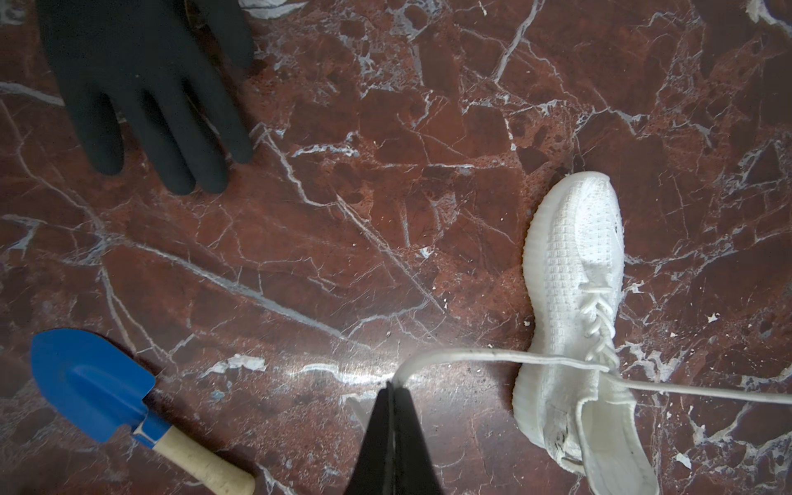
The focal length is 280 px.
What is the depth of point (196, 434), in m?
0.25
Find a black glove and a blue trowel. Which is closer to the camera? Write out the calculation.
Black glove: pixel (141, 86), depth ≈ 19.1 cm
Blue trowel: pixel (94, 386), depth ≈ 22.5 cm
Depths: 19.1 < 22.5
Answer: black glove
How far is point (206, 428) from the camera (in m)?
0.25
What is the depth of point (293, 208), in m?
0.24
